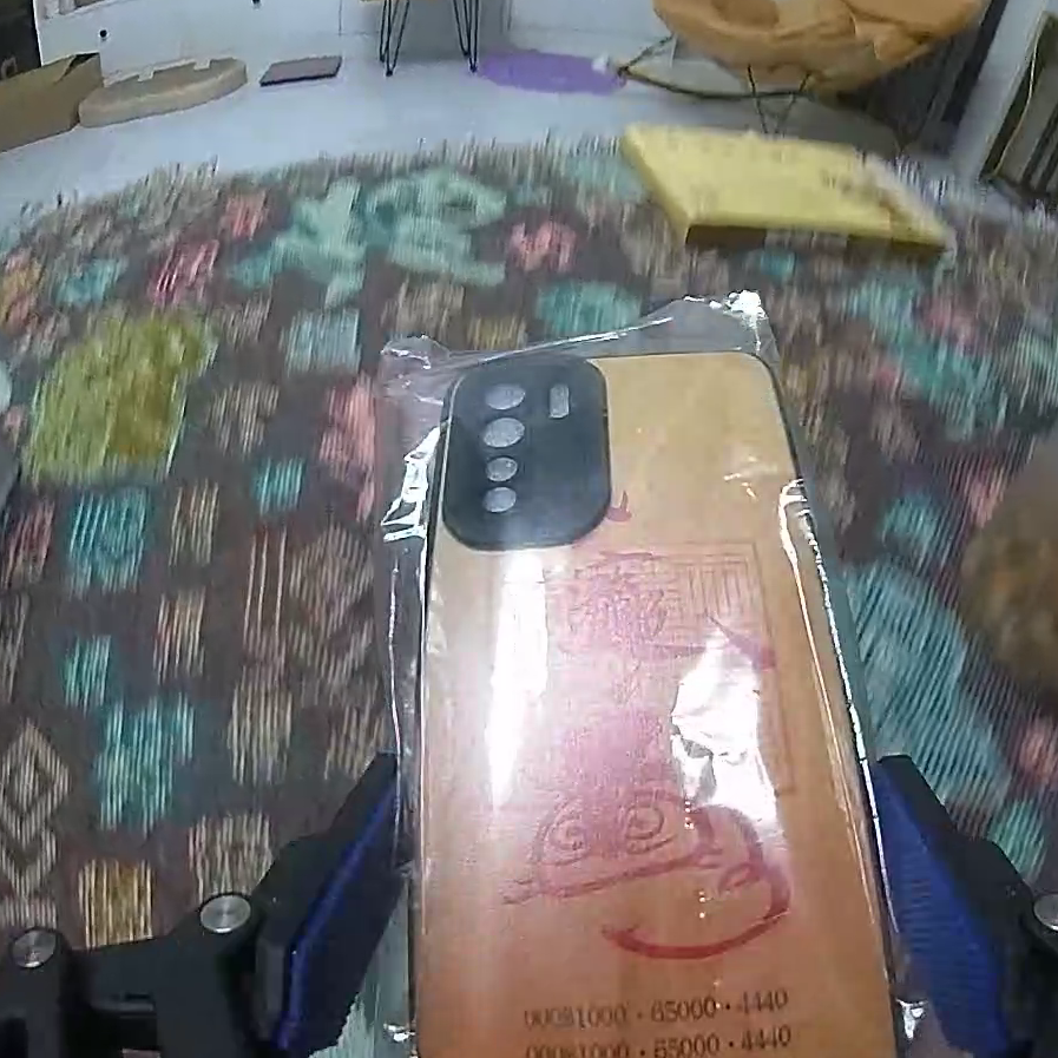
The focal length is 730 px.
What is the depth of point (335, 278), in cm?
29.2
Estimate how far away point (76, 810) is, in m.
0.147
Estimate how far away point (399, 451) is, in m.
0.153
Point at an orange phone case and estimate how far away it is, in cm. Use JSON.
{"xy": [651, 981], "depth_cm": 9.1}
